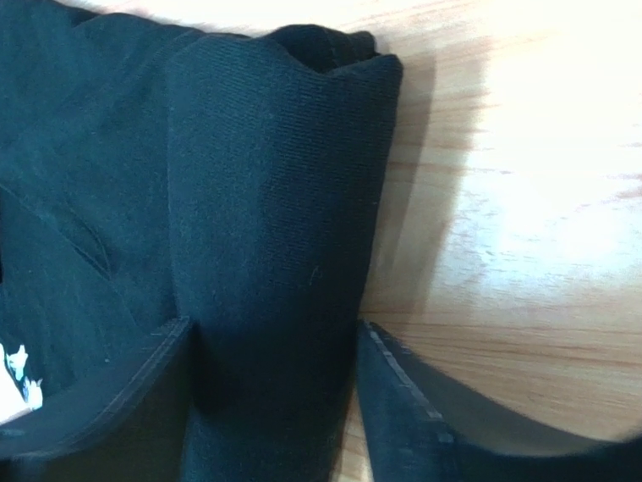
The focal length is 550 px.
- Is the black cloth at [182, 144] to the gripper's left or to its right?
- Left
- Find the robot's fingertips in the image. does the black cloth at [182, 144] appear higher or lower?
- Higher
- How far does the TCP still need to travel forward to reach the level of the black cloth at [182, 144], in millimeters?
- 29 mm
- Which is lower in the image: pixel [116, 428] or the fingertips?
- Pixel [116, 428]
